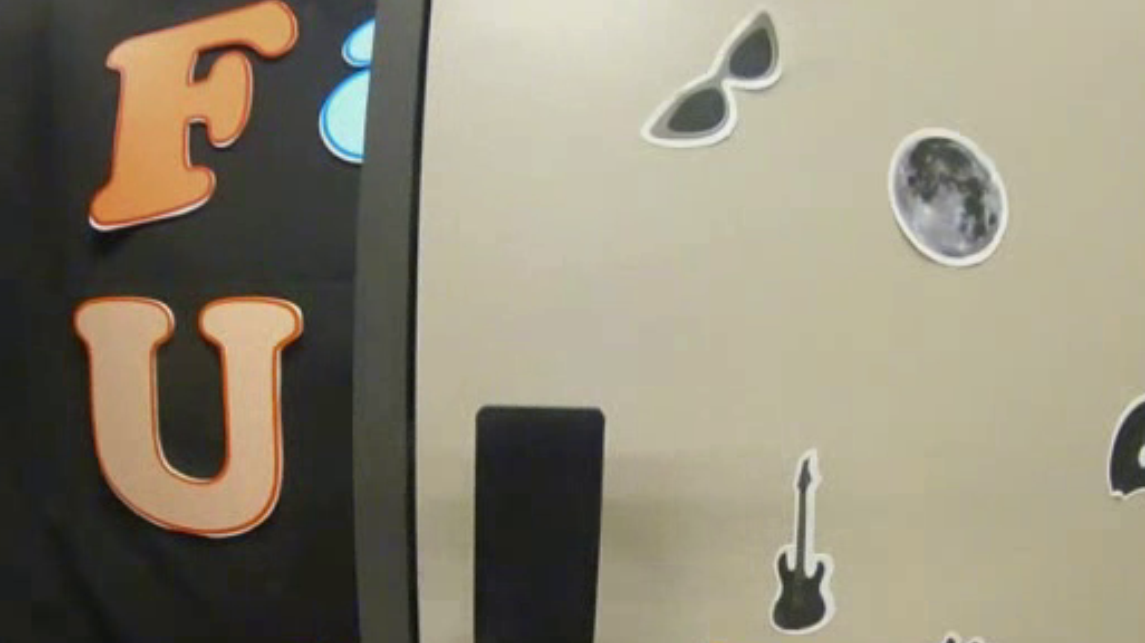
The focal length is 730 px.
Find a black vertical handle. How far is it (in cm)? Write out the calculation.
Pixel: (541, 440)
Opposite edges: (474, 616), (595, 618)
Apparent size = √((595 − 474)² + (618 − 616)²) = 121 px
Real size ≈ 3.0 cm
Distance from the camera = focal length × real size ÷ apparent size = 730 × 3.0 ÷ 121 = 18.1 cm
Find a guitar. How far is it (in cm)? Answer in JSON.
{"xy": [797, 570], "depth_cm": 19.7}
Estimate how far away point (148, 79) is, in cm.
82.8
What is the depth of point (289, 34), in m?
0.805
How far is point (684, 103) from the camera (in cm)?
19.6
